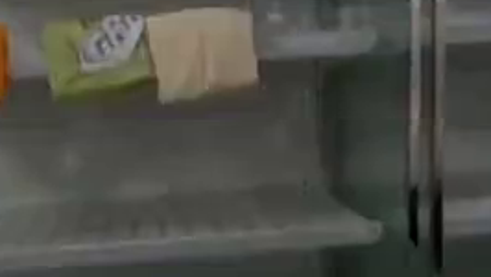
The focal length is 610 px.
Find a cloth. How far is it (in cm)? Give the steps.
Position in the image: (198, 37)
Endpoints: (154, 59), (253, 46)
Span in the image = sqrt((253 - 154)^2 + (59 - 46)^2) = 100 px
Physical span ≈ 18.3 cm
Distance from the camera = focal length * physical span / span in the image = 610 * 18.3 / 100 = 111.6 cm
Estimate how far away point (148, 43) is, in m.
1.117
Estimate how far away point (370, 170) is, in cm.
130.4
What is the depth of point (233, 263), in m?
1.534
